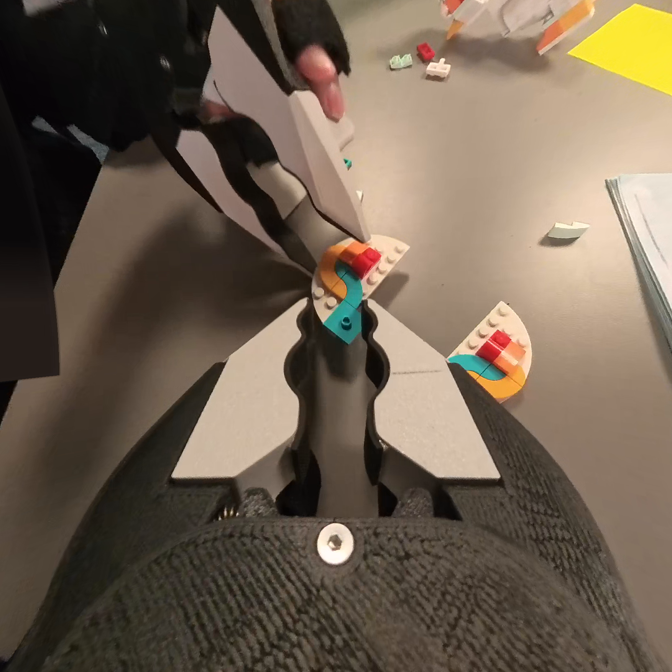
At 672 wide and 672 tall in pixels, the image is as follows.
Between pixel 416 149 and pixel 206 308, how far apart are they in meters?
0.173

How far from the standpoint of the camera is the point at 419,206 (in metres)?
0.189

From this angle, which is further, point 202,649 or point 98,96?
point 98,96

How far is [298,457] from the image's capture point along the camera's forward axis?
0.242 ft

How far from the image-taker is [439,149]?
0.203 metres

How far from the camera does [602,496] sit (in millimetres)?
125

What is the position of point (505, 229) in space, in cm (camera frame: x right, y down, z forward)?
(9.7, -6.2, 17.5)

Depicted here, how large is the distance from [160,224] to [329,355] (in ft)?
0.510

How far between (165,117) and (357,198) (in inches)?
4.30

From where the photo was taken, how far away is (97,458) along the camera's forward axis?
0.521 feet

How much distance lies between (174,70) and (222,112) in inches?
1.03

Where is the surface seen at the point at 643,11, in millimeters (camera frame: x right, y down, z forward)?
(232, -245, 224)

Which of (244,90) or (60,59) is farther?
(60,59)

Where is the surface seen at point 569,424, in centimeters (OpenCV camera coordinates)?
(10.2, 3.8, 13.5)

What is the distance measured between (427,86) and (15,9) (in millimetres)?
268

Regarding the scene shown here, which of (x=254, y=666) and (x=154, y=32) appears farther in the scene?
(x=154, y=32)

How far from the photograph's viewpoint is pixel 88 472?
0.157m

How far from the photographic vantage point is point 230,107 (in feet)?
0.432

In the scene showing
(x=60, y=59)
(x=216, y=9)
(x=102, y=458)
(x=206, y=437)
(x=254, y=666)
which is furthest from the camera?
(x=60, y=59)

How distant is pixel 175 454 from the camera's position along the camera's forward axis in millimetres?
70

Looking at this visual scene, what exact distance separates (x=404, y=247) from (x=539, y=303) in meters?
0.075

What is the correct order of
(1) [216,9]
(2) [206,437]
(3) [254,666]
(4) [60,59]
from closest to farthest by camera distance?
(3) [254,666]
(2) [206,437]
(1) [216,9]
(4) [60,59]

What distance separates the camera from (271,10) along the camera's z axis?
4.35 inches
